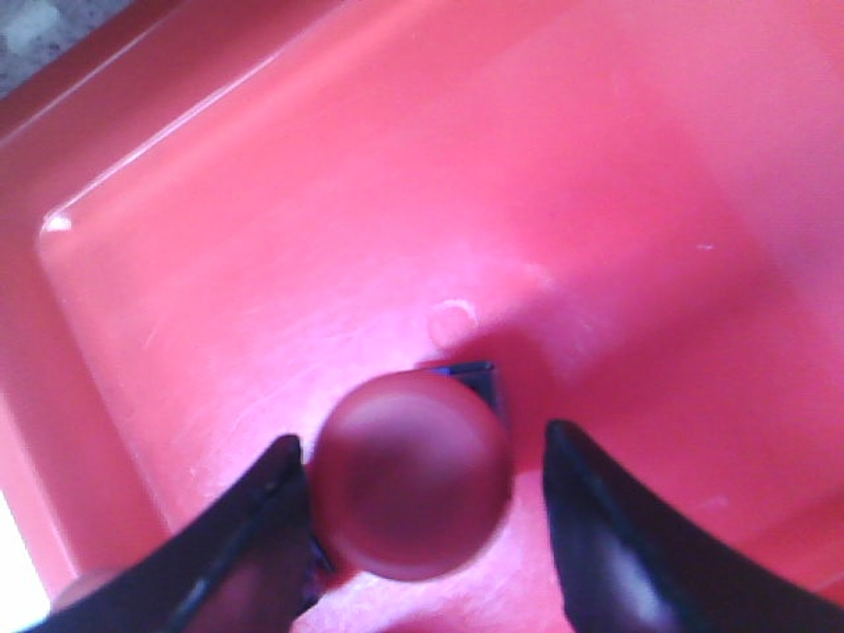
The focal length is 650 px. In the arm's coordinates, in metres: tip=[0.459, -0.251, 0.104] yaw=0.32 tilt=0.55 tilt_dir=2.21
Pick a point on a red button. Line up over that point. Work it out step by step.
Red button: at (416, 476)
Where the gripper would land: (434, 479)
Offset right in the image ≈ -0.003 m
Offset up in the image ≈ 0.001 m
Image right, in the arm's axes = (cos(yaw), sin(yaw)) = (cos(0.32), sin(0.32)) = (0.949, 0.315)
Image up, in the arm's axes = (-sin(yaw), cos(yaw)) = (-0.315, 0.949)
Move = offset right × image right + offset up × image up = -0.003 × (0.949, 0.315) + 0.001 × (-0.315, 0.949) = (-0.003, 0.000) m
Goal = tip + move = (0.459, -0.251) + (-0.003, 0.000) = (0.456, -0.251) m
Length of the move = √((-0.003)² + 0.000²) = 0.003 m
Already lined up (within 0.02 m)? 0.003 < 0.02, so yes
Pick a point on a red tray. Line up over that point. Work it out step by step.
Red tray: at (265, 198)
Where the gripper would land: (434, 479)
Offset right in the image ≈ -0.067 m
Offset up in the image ≈ 0.081 m
Image right, in the arm's axes = (cos(yaw), sin(yaw)) = (cos(0.32), sin(0.32)) = (0.949, 0.315)
Image up, in the arm's axes = (-sin(yaw), cos(yaw)) = (-0.315, 0.949)
Move = offset right × image right + offset up × image up = -0.067 × (0.949, 0.315) + 0.081 × (-0.315, 0.949) = (-0.089, 0.056) m
Goal = tip + move = (0.459, -0.251) + (-0.089, 0.056) = (0.370, -0.195) m
Length of the move = √((-0.089)² + 0.056²) = 0.105 m
Already lined up (within 0.02 m)? 0.105 ≥ 0.02, so no
